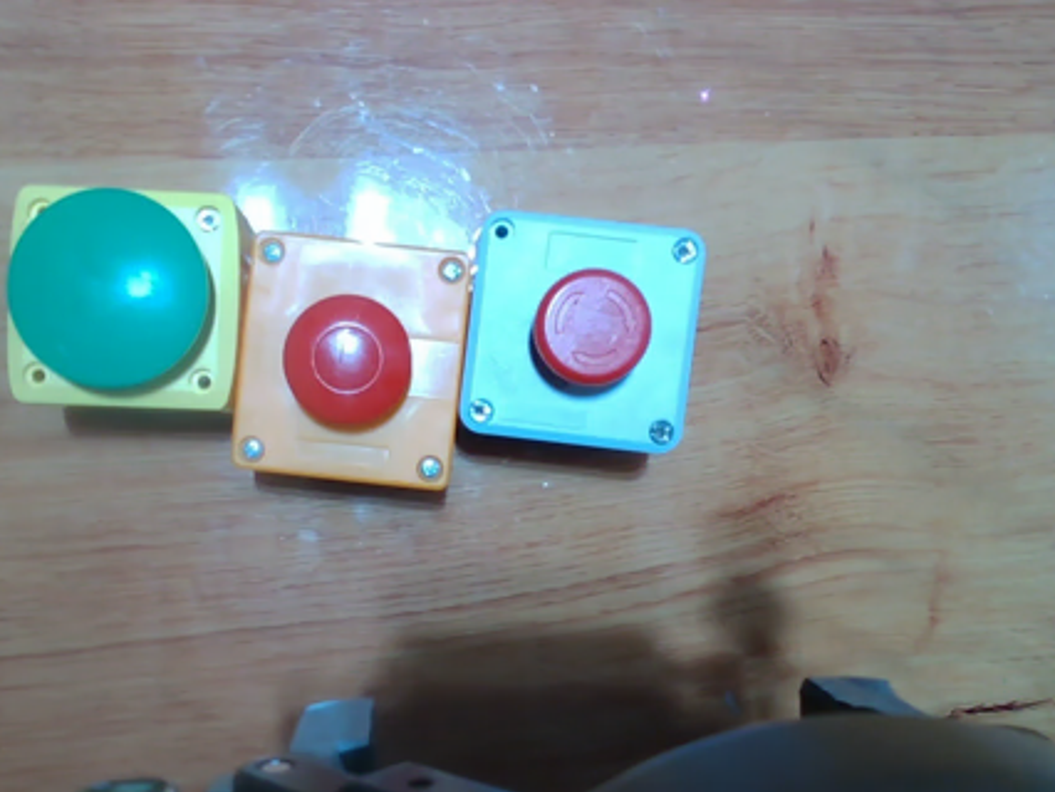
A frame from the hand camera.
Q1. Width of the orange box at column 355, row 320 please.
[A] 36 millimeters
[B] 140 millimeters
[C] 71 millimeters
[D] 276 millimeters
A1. [C]

